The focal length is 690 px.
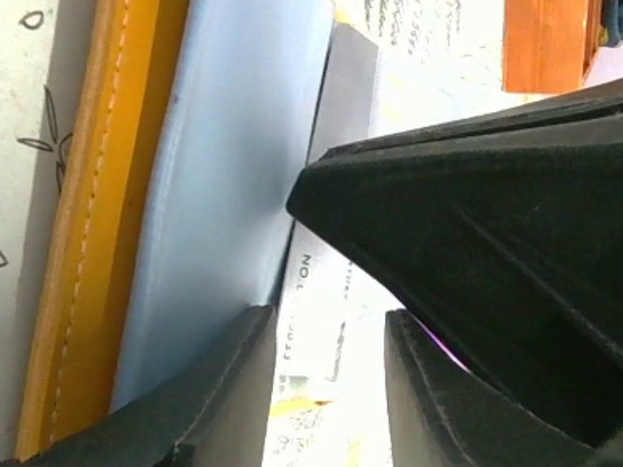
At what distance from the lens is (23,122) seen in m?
0.092

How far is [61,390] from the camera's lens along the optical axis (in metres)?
0.096

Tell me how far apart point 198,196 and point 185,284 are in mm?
15

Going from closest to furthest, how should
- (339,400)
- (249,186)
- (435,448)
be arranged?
(435,448) → (249,186) → (339,400)

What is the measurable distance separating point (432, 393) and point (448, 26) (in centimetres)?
23.3

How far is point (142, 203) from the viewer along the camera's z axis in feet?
0.348

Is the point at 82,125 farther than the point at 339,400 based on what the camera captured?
No

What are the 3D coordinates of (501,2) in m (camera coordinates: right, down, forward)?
(0.112, -0.136, 0.401)

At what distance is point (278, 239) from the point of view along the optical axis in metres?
0.151

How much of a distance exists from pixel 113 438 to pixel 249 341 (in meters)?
0.044

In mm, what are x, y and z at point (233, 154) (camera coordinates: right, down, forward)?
(-14, -14, 126)

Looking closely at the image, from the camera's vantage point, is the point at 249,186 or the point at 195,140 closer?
the point at 195,140

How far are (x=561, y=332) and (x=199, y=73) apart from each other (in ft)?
0.265

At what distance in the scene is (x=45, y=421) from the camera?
9.5 cm

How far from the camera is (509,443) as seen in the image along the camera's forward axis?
7.6cm

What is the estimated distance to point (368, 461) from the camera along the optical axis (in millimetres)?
250

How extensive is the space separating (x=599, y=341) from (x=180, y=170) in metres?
0.078

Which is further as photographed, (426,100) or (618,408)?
(426,100)

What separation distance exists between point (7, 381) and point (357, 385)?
0.490 feet

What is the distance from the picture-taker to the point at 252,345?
0.124m

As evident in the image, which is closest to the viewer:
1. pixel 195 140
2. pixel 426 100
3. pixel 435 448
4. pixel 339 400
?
pixel 435 448

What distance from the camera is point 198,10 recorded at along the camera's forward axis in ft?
0.357

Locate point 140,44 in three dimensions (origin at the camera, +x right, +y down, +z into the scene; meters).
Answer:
(-0.025, -0.027, 0.101)
